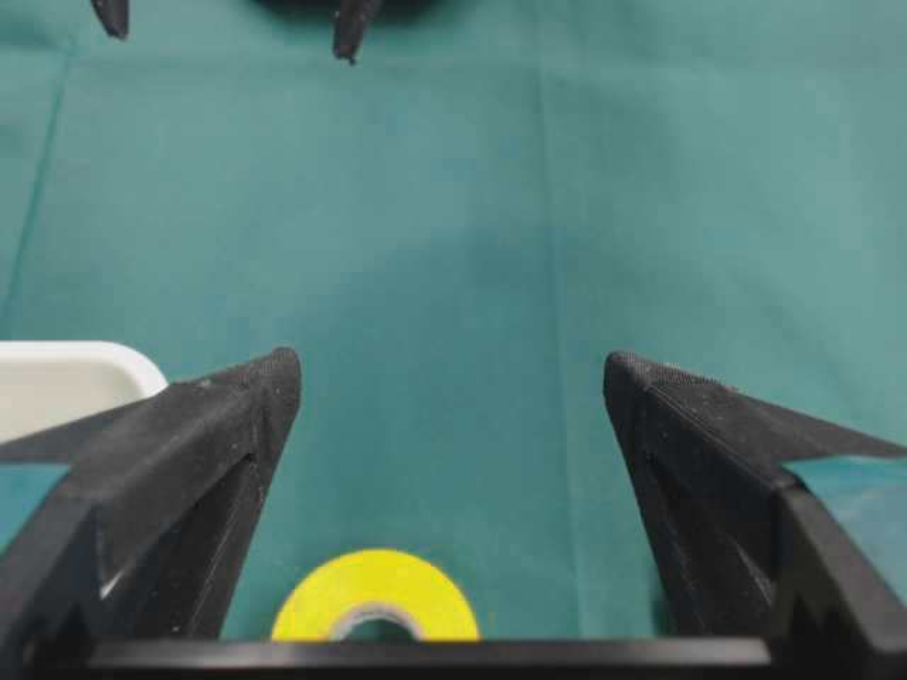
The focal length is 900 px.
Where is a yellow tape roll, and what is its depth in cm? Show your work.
Location: (376, 595)
Edges: (288, 595), (464, 595)
Span in pixels = 464 - 288 = 176 px
Real span ≈ 6.5 cm
Distance from the camera = focal length × real span / span in pixels = 900 × 6.5 / 176 = 33.2 cm
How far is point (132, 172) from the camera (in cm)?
43.8
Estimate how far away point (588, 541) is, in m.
0.364
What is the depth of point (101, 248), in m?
0.418
